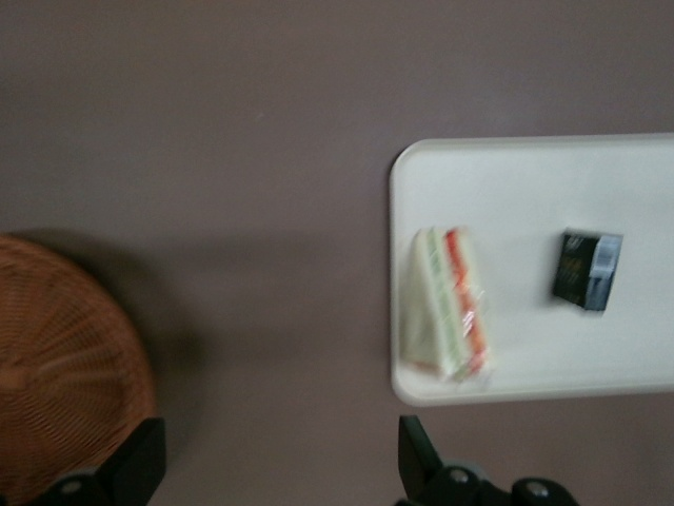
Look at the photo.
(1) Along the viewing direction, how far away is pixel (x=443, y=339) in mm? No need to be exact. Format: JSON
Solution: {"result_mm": 385}
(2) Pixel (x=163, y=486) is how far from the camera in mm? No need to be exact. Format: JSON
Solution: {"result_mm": 430}
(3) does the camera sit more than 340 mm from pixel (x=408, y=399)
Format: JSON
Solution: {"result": true}
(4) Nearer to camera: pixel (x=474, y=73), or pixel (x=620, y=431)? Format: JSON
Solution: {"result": "pixel (x=474, y=73)"}
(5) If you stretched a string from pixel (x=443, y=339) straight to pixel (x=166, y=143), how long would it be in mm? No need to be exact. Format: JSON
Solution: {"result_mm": 319}
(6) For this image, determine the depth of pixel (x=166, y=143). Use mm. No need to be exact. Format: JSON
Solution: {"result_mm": 383}
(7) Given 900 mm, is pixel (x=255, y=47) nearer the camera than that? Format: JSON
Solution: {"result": true}
